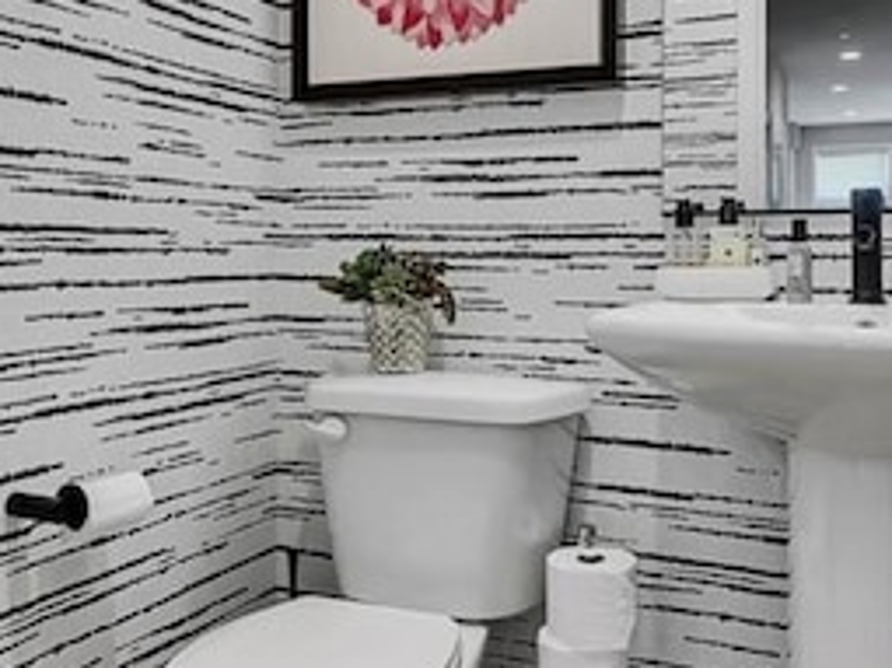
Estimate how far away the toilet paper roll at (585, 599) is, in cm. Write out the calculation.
Endpoints: (596, 546), (596, 649)
True span: about 15.3 cm
Span in pixels = 649 - 546 = 103 px
Focal length: about 1060 px
Depth = focal length * true span / span in pixels = 1060 * 15.3 / 103 = 157.5 cm
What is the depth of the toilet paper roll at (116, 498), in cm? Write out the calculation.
Endpoints: (84, 502), (156, 502)
True span: about 10.1 cm
Span in pixels = 156 - 84 = 72 px
Depth = focal length * true span / span in pixels = 1060 * 10.1 / 72 = 148.7 cm
